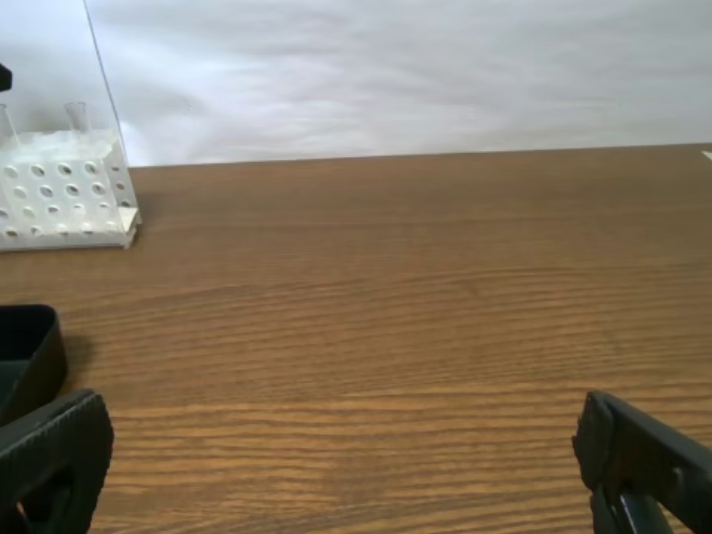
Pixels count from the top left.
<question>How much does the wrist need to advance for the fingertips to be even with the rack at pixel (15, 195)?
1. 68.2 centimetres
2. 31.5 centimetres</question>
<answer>2</answer>
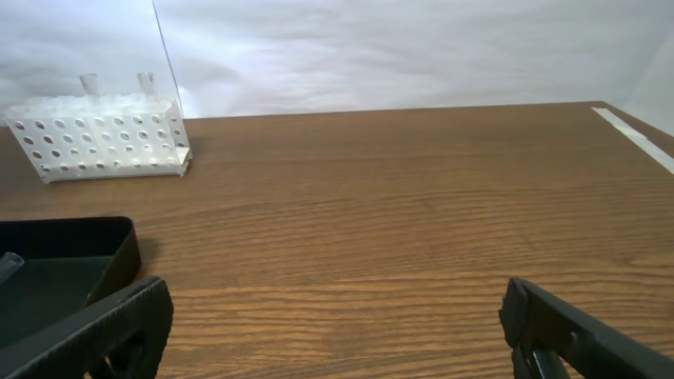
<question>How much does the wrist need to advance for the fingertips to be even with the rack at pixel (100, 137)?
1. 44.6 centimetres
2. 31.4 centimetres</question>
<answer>2</answer>
